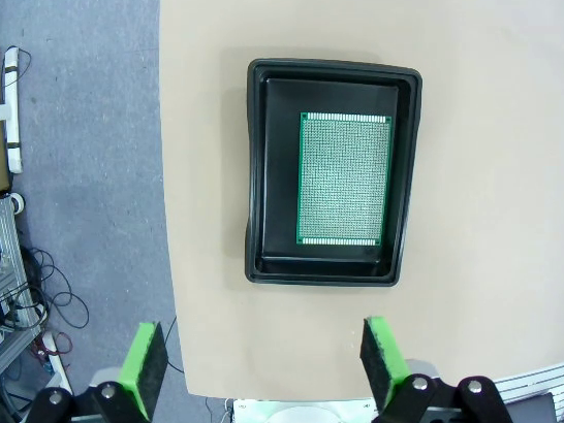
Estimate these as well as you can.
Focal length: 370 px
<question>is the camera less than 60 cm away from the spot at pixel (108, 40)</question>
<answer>No.</answer>
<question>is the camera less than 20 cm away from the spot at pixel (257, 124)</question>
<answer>No.</answer>
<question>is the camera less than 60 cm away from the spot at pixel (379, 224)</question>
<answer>Yes.</answer>
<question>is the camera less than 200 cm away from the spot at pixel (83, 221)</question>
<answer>Yes.</answer>
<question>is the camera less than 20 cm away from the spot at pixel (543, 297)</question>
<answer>No.</answer>
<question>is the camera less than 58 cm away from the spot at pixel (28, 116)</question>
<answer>No.</answer>
